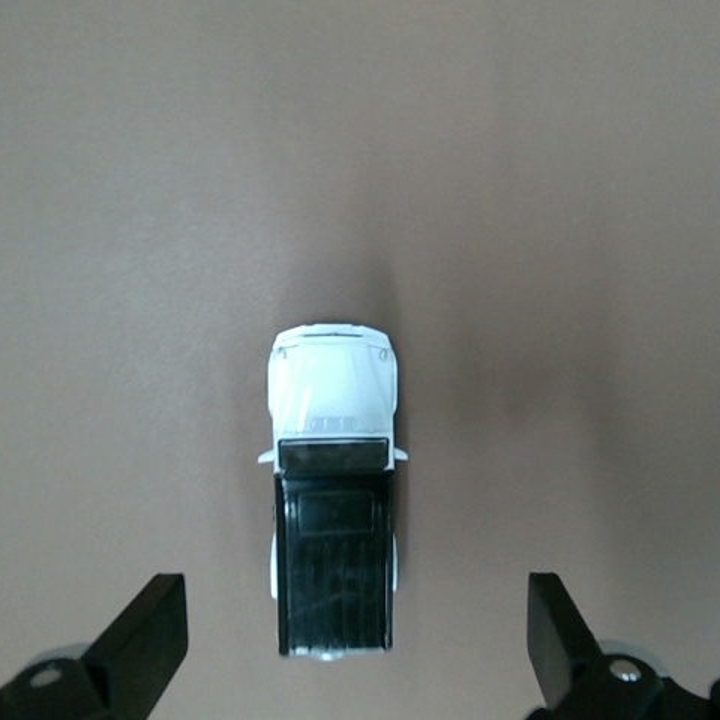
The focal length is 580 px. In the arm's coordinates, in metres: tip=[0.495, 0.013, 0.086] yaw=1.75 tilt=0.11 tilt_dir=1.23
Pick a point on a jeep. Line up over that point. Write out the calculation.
Jeep: at (333, 450)
Where the gripper would land: (353, 519)
Error right in the picture ~ -0.007 m
Error up in the picture ~ 0.024 m
Picture right, in the arm's axes = (cos(yaw), sin(yaw)) = (cos(1.75), sin(1.75)) = (-0.178, 0.984)
Picture up, in the arm's axes = (-sin(yaw), cos(yaw)) = (-0.984, -0.178)
Move = error right * picture right + error up * picture up = -0.007 * (-0.178, 0.984) + 0.024 * (-0.984, -0.178) = (-0.022, -0.011) m
New position = tip + move = (0.495, 0.013) + (-0.022, -0.011) = (0.473, 0.002) m
Distance to move = sqrt((-0.022)**2 + (-0.011)**2) = 0.025 m
Already lined up (within 0.02 m)? 0.025 >= 0.02, so no
